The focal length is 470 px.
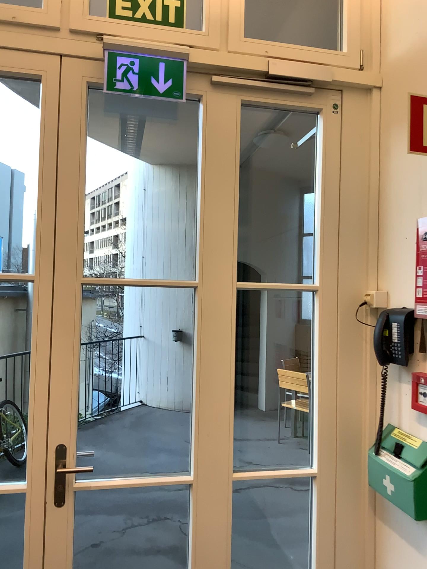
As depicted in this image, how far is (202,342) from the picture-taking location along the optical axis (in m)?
1.93

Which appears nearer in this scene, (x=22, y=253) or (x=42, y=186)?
(x=42, y=186)

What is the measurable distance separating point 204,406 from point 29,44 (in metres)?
1.55

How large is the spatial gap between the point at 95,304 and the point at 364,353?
8.00 feet

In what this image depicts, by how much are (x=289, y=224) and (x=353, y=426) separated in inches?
60.9

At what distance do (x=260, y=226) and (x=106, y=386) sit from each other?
1.82 meters

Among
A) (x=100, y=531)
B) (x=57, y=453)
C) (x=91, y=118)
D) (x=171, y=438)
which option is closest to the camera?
(x=57, y=453)

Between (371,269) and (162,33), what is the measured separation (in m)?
1.28

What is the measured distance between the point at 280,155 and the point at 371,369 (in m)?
1.91

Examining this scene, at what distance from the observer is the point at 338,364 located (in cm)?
203

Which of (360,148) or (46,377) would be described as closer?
(46,377)

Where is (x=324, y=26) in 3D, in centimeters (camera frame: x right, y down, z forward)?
(63, -141, 265)

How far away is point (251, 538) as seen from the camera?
10.7 feet

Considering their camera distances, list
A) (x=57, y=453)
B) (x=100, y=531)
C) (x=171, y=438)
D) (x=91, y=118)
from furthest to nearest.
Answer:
(x=171, y=438) > (x=100, y=531) > (x=91, y=118) > (x=57, y=453)

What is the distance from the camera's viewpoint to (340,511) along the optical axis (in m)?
2.00

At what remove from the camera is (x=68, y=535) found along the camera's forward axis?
5.77ft

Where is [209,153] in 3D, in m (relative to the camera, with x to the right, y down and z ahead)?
(-0.01, -0.52, 1.95)

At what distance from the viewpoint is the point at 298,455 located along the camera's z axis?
307cm

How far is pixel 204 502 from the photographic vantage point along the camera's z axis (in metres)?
1.89

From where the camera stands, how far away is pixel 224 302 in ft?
6.36

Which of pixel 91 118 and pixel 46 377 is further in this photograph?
pixel 91 118

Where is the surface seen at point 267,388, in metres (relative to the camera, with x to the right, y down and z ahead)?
(0.43, 0.88, 3.77)

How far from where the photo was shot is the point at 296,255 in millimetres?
3145
